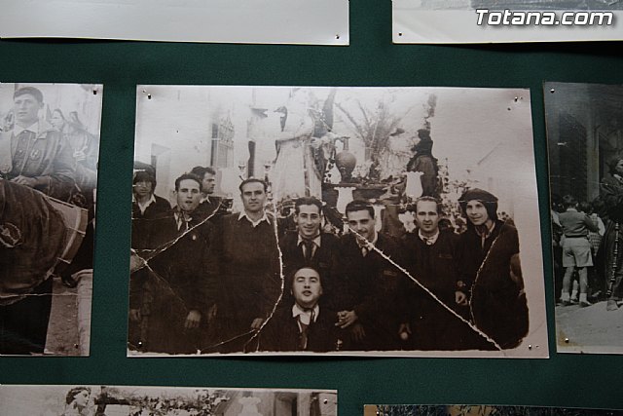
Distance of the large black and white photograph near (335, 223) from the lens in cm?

Depth: 67.6 centimeters.

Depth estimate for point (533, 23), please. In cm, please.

The depth is 69.9 centimeters.

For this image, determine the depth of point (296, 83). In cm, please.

It's about 69.3 centimeters away.

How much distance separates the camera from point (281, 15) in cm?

Somewhere near 69.5 centimeters.

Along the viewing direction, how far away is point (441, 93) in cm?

I'd say 69.4 centimeters.

